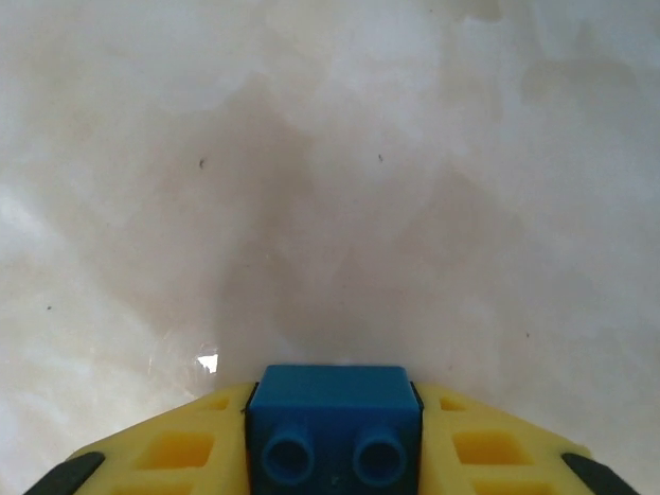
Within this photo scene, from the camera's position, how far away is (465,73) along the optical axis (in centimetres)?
8.6

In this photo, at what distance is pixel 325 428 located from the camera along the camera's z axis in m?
0.08

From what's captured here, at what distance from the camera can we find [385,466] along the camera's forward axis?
0.07 metres

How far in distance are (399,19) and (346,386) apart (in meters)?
0.08

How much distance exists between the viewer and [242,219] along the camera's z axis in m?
0.09

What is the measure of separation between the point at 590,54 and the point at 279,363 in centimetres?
9.4

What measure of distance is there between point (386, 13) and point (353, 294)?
0.196 ft

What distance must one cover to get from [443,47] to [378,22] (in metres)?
0.01

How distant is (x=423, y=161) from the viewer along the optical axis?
0.292 ft

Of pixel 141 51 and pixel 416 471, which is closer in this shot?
pixel 416 471

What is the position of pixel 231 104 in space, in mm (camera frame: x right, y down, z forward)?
(-21, -31, 90)

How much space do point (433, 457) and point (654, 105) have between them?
0.272 feet

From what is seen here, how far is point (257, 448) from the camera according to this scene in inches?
2.63

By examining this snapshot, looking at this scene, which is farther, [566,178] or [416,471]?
[566,178]

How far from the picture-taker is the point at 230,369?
0.318ft

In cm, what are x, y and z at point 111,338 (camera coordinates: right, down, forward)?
(-5.1, 2.1, 9.8)

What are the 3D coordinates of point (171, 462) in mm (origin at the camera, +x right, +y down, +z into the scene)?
(-26, 36, 69)

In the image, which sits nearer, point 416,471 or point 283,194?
point 416,471

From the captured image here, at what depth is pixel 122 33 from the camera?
0.09 m

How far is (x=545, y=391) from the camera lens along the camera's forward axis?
0.09 metres

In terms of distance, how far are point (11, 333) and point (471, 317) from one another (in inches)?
4.26
